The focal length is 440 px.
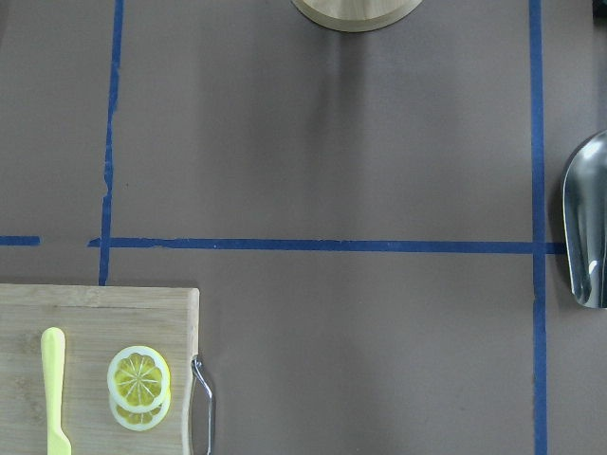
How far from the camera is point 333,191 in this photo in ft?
1.327

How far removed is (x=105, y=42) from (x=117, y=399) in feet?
1.152

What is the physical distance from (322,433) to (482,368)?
0.151m

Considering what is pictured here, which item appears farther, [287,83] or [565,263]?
[287,83]

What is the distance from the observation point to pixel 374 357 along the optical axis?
38.9 cm

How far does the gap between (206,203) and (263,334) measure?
0.443 ft

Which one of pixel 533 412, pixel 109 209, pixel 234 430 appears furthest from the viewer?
pixel 109 209

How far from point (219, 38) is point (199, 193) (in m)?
0.155

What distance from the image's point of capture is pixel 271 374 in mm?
401

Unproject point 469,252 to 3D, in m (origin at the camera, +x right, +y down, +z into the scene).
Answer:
(0.144, 0.023, 0.384)

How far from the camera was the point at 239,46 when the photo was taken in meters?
0.428

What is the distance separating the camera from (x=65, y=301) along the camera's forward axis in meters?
0.417

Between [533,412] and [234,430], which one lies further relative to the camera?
[234,430]

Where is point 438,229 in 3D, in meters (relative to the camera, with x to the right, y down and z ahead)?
(0.119, 0.003, 0.389)

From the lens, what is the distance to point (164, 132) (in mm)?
433

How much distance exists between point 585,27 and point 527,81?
69 mm

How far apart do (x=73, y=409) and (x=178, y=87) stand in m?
0.322

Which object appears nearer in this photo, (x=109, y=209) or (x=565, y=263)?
(x=565, y=263)

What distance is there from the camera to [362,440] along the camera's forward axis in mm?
385

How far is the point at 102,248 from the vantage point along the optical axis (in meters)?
0.433

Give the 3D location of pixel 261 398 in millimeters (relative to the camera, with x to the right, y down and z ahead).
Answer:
(-40, 158, 400)

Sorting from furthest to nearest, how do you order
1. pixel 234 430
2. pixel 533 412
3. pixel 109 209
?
pixel 109 209
pixel 234 430
pixel 533 412

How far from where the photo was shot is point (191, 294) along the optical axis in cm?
40.3
